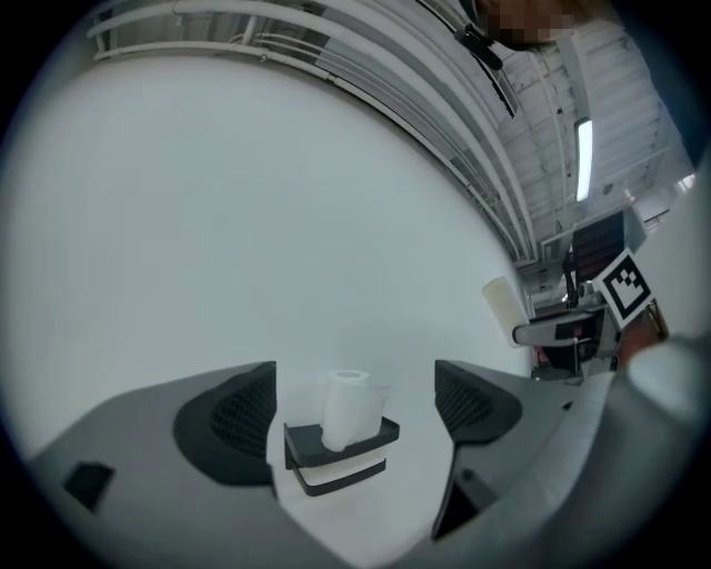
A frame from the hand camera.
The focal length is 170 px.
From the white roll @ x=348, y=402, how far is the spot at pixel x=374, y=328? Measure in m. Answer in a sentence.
The distance of the white roll @ x=348, y=402 from the spot at pixel x=374, y=328 is about 0.180 meters.

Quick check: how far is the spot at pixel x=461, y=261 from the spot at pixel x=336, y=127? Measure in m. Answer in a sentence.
The 3D distance between the spot at pixel x=461, y=261 and the spot at pixel x=336, y=127 comes to 0.798 meters.

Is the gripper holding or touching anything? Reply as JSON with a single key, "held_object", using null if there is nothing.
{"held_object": null}

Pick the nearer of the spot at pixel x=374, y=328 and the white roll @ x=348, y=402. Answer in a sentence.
In this photo, of the spot at pixel x=374, y=328 and the white roll @ x=348, y=402, the one closer to the camera is the white roll @ x=348, y=402.

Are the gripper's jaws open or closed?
The gripper's jaws are open.

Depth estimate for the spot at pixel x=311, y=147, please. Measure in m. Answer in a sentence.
Looking through the camera, the spot at pixel x=311, y=147 is about 0.395 meters away.

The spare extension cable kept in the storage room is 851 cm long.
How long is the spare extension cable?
The spare extension cable is 851 cm long.

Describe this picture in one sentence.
A wide-angle view from a gripper shows a white roll on a dark holder in front of a plain white surface, with pipes, a ceiling light and a black-and-white square marker around the edges.

